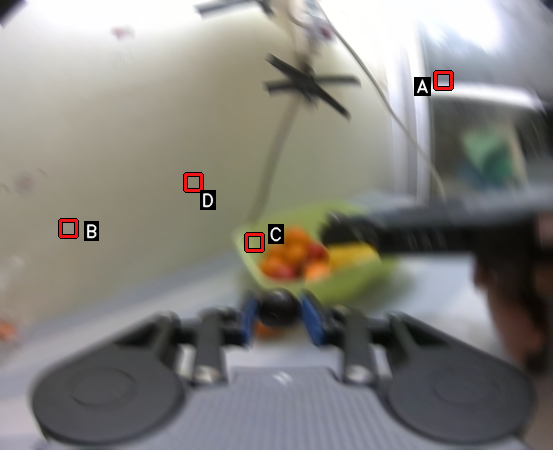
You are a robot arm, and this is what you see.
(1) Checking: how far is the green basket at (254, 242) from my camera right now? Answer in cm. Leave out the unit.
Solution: 35.8
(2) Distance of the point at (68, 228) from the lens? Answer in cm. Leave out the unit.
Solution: 28.2
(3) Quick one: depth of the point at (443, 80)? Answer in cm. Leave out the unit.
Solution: 43.3
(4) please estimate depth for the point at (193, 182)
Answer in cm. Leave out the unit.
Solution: 37.4
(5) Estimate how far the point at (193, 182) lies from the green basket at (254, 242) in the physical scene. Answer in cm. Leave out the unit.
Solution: 13.6
